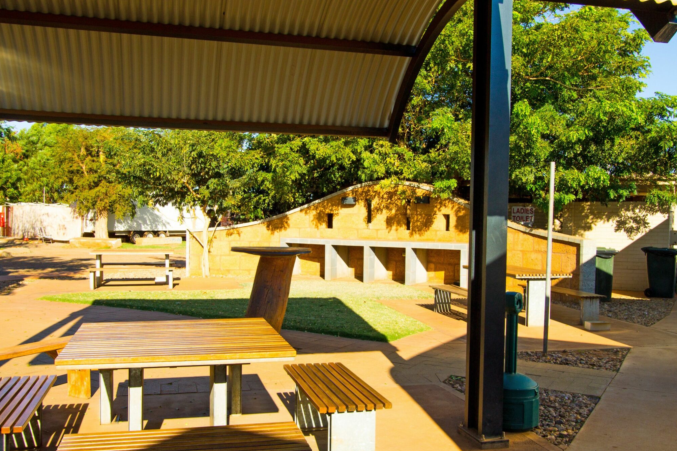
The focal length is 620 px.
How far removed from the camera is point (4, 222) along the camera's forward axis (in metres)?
39.9

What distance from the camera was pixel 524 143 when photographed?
1462cm

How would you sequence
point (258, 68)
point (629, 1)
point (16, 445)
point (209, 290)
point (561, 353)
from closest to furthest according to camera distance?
point (629, 1) < point (16, 445) < point (258, 68) < point (561, 353) < point (209, 290)

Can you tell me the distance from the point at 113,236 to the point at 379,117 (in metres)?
35.5

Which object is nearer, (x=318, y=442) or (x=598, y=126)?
(x=318, y=442)

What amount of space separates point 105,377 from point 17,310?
7.23 m

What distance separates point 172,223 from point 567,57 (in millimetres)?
30486

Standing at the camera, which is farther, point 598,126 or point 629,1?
point 598,126

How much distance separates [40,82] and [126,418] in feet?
11.3

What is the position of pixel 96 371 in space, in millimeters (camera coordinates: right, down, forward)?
(-2618, 1582, 6609)

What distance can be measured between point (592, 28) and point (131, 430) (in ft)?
48.8

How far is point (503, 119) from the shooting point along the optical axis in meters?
4.73

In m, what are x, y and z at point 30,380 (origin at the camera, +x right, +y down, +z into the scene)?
(-2.35, 1.18, 4.65)

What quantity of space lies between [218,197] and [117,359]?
44.1 feet

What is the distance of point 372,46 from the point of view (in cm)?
614

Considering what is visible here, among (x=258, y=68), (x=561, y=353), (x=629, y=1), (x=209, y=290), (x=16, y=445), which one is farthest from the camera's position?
(x=209, y=290)

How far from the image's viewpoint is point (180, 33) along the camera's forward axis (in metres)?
5.63

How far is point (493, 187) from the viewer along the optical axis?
470 centimetres

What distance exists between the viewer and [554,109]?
15.4 metres

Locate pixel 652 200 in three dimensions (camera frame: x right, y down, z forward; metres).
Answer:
(8.29, -0.66, 16.31)

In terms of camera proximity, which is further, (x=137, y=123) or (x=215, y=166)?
(x=215, y=166)

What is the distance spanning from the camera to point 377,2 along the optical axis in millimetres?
5655

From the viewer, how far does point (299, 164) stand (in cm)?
1847
